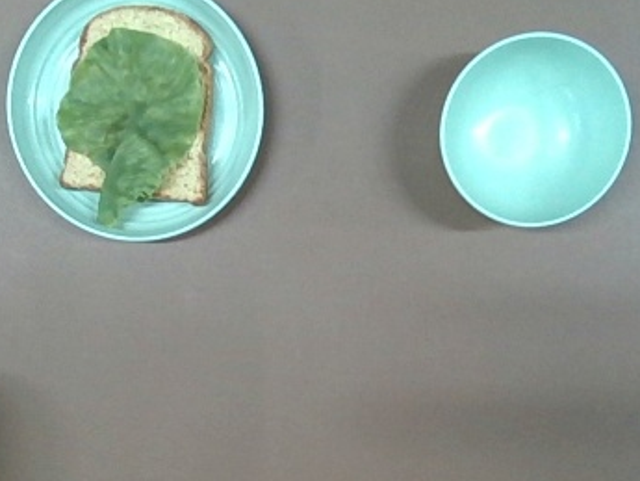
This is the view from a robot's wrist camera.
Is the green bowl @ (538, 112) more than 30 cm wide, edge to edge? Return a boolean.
False
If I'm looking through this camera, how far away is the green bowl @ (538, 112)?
54.8 cm.
